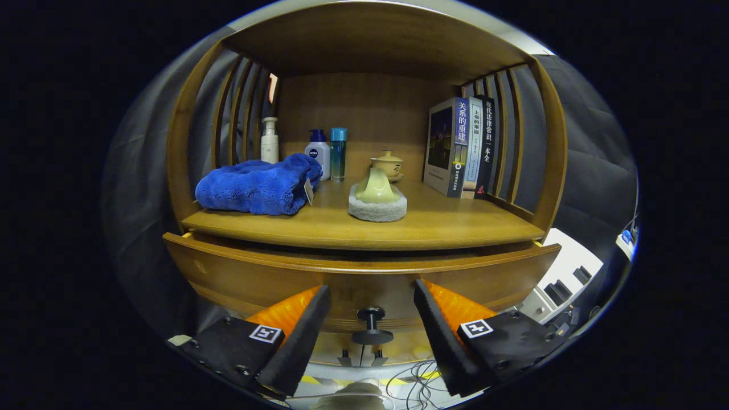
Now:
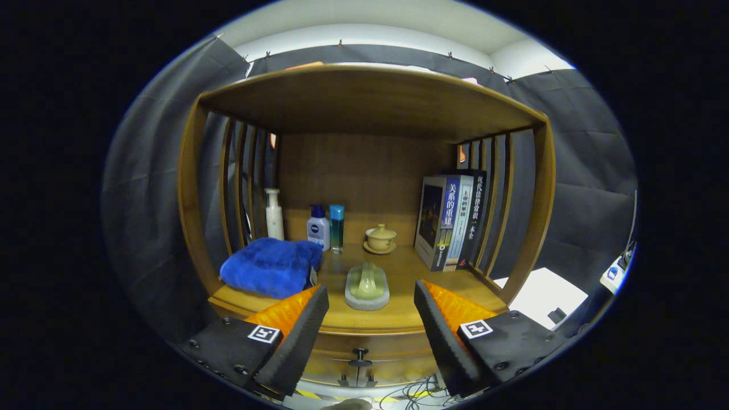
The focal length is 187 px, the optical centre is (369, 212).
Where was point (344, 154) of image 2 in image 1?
[347, 88]
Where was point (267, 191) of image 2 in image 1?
[265, 119]
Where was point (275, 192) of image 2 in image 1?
[273, 120]
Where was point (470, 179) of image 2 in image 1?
[479, 101]
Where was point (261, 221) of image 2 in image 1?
[255, 151]
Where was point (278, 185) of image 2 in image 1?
[277, 117]
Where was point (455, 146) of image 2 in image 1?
[459, 87]
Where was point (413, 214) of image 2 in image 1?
[421, 146]
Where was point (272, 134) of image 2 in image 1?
[274, 76]
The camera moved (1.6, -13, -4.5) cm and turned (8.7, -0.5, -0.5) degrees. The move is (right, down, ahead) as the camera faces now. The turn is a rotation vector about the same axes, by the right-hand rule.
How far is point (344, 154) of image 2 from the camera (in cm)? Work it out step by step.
Match in image 1: (347, 88)
Lens distortion: too large to triangulate
Depth by eye ≈ 47.8 cm
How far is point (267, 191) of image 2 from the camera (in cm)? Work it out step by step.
Match in image 1: (265, 119)
Lens distortion: too large to triangulate
Depth by eye ≈ 40.2 cm
